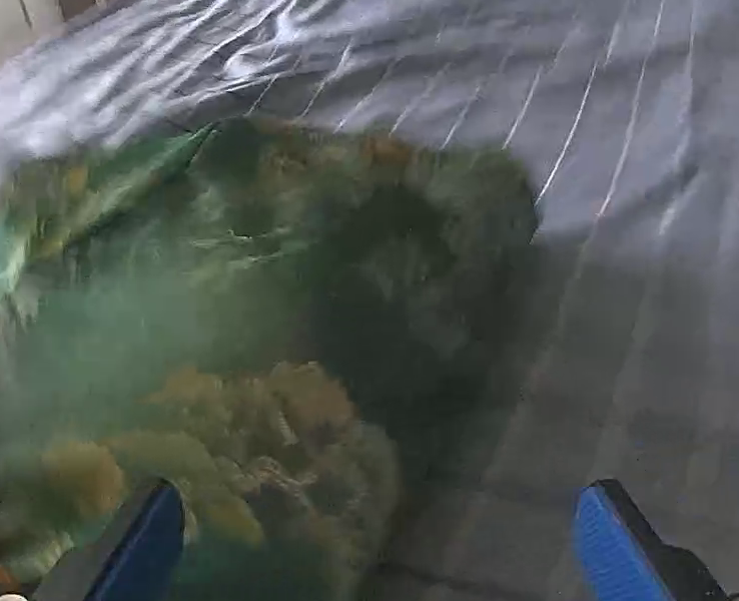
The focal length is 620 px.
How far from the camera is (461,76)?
0.601 meters

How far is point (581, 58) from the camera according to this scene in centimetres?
61.5

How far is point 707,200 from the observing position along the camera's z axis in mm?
408

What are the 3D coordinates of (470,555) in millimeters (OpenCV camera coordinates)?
(43, 108, 243)

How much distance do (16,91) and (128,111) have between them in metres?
0.283

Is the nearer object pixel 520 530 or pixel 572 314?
pixel 520 530

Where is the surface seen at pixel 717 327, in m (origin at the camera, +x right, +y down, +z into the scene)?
(0.199, 0.014, 0.312)

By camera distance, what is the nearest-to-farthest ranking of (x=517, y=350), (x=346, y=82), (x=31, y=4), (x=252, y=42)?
(x=517, y=350) < (x=346, y=82) < (x=252, y=42) < (x=31, y=4)

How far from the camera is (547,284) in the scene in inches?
14.22

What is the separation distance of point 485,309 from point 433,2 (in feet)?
2.063

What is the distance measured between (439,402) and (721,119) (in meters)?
0.427

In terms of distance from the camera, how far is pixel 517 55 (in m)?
0.628

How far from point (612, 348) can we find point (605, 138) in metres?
0.254

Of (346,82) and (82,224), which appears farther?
(346,82)

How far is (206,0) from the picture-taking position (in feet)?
3.138

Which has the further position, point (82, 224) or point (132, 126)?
point (132, 126)

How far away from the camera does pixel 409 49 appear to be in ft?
2.140

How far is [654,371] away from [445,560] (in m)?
0.151

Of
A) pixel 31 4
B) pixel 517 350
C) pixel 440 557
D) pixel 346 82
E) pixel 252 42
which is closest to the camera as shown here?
pixel 440 557

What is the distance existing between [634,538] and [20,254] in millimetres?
295

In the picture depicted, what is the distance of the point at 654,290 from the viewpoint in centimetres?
34.4

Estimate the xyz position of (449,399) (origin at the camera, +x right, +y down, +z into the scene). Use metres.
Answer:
(0.040, 0.049, 0.304)

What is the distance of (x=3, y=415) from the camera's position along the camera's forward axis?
22.8cm
